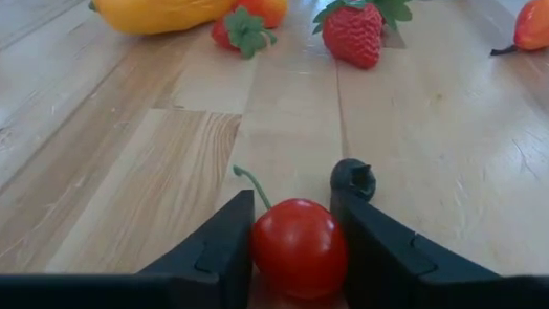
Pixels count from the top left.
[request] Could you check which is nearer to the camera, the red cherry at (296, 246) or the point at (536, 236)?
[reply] the red cherry at (296, 246)
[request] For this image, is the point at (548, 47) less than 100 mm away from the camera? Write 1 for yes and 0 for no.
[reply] 0
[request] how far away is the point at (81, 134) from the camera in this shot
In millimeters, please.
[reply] 145 mm
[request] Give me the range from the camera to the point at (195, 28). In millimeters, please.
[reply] 219 mm
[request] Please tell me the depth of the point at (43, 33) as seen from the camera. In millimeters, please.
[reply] 214 mm
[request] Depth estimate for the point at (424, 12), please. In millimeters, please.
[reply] 241 mm
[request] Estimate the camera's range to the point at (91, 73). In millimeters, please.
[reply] 180 mm
